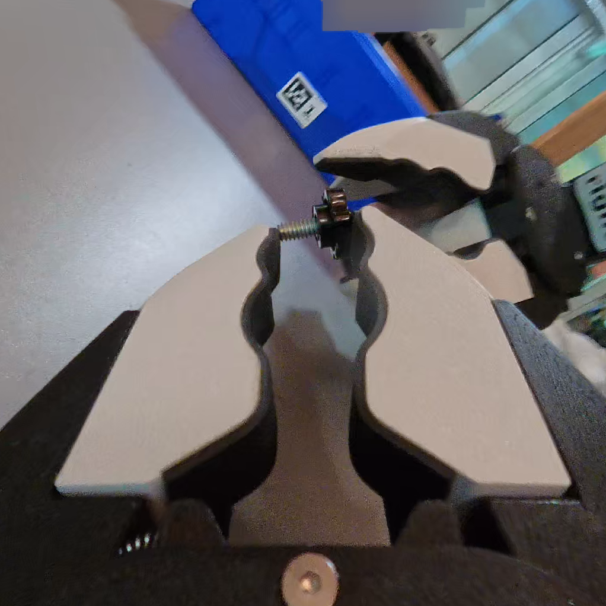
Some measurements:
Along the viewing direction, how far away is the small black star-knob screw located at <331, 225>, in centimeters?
14.0 centimeters.

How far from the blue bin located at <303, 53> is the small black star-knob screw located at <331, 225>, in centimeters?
32.7 centimeters.

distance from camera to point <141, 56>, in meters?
0.295 meters.

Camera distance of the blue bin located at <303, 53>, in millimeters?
401 millimeters.

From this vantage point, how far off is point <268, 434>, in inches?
3.1 inches.

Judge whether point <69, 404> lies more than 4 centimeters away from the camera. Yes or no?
Yes.

